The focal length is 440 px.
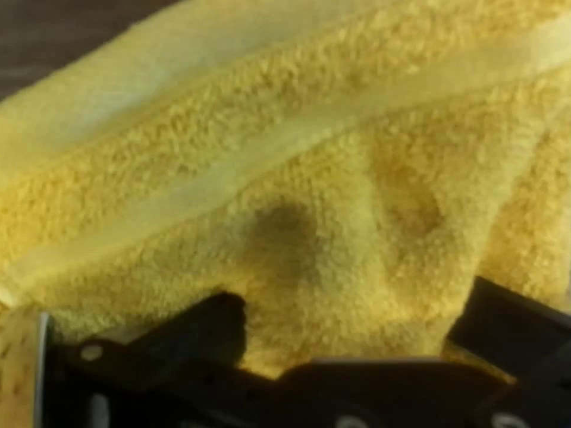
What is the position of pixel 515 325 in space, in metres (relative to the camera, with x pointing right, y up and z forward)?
(0.059, -0.029, 0.117)

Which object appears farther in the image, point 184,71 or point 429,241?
point 429,241

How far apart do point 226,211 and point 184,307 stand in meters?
0.031

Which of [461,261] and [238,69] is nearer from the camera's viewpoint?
[238,69]

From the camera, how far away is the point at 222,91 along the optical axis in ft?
0.342

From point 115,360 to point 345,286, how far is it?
2.56 inches

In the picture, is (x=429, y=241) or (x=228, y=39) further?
(x=429, y=241)

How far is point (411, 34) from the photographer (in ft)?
0.355

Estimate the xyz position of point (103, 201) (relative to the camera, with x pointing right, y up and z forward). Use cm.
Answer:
(-4.6, 0.3, 10.8)

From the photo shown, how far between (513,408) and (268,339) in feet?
0.231

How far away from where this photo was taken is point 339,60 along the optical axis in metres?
0.108

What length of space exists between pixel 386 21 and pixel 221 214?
0.063m

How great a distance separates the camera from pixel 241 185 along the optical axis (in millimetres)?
115

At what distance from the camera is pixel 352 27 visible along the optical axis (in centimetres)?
10.5

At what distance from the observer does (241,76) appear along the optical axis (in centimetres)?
10.4

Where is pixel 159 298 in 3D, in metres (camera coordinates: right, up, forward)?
(-0.035, -0.023, 0.119)

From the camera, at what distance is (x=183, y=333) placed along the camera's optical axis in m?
0.106

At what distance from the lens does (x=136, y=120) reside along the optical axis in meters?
0.102

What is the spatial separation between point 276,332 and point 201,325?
0.028 meters

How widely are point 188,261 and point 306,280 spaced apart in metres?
0.034

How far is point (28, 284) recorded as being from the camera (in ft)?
0.358
